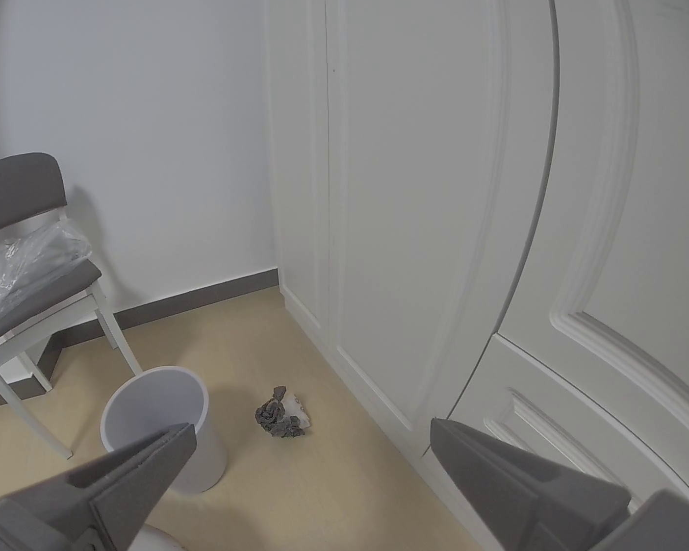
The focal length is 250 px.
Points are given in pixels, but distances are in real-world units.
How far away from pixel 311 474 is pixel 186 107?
121.3 centimetres

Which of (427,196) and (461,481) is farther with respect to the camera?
(427,196)

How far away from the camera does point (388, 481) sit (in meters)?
0.48

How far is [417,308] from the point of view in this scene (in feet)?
1.32

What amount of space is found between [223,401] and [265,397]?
0.13 meters

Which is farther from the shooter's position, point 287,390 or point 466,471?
point 287,390

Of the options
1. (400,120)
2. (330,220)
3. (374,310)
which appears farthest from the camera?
(330,220)

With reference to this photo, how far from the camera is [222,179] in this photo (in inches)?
35.75

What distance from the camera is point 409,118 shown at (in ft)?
1.05

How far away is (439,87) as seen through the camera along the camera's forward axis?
26.7cm

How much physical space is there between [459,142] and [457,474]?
31.6cm

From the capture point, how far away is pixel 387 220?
41.6 cm

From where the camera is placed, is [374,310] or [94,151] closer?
[374,310]

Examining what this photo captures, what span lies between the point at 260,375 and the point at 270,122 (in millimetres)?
803

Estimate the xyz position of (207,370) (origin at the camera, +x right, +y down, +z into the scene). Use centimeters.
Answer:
(-45.5, 31.4, 73.0)

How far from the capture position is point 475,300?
0.31 meters

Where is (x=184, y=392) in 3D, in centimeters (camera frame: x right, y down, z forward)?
(-35.7, 26.1, 46.1)

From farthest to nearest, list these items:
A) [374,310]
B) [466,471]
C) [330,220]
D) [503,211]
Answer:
[330,220]
[374,310]
[503,211]
[466,471]

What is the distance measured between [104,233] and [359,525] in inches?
47.96

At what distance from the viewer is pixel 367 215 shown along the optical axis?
45.5cm

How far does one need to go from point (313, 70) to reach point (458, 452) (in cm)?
63.6

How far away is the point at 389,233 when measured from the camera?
41.8 centimetres

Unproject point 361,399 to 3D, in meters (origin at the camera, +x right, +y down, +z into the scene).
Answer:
(0.054, 0.342, 0.657)
